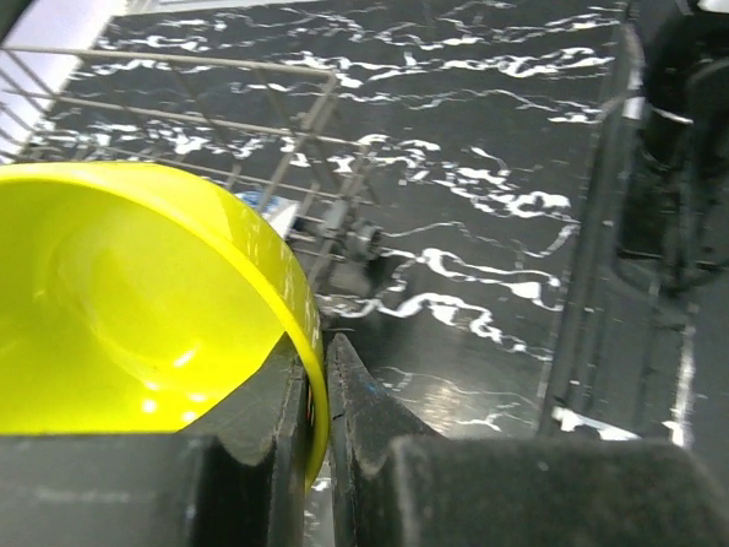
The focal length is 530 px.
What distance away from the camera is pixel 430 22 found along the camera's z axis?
576mm

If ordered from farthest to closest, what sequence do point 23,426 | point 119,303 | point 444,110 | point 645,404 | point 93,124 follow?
point 93,124
point 444,110
point 645,404
point 119,303
point 23,426

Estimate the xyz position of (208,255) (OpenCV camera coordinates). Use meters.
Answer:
(-0.047, -0.005, 0.158)

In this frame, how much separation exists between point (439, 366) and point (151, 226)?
0.27 metres

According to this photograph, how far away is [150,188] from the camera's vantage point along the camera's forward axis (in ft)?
0.35

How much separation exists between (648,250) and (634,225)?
0.02m

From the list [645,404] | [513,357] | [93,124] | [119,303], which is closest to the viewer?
[119,303]

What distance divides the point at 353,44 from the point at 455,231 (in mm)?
283

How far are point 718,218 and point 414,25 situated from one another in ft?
1.18

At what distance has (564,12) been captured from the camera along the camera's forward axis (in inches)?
20.81

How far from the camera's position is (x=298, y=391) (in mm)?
98

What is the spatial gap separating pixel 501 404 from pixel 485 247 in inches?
4.94

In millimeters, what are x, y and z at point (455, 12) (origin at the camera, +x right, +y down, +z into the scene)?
(96, -278, 573)

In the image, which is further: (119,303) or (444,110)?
(444,110)

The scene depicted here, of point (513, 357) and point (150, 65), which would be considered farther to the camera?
point (150, 65)

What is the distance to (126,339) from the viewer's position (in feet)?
0.56

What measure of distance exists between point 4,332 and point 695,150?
0.41 meters

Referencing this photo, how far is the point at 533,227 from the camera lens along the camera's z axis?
0.42 metres

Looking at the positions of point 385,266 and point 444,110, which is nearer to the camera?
point 385,266

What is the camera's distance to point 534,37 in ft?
1.72

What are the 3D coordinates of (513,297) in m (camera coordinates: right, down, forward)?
(0.109, 0.018, 0.399)

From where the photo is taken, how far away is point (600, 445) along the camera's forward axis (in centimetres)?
3.4

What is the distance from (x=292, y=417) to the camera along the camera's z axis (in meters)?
0.09
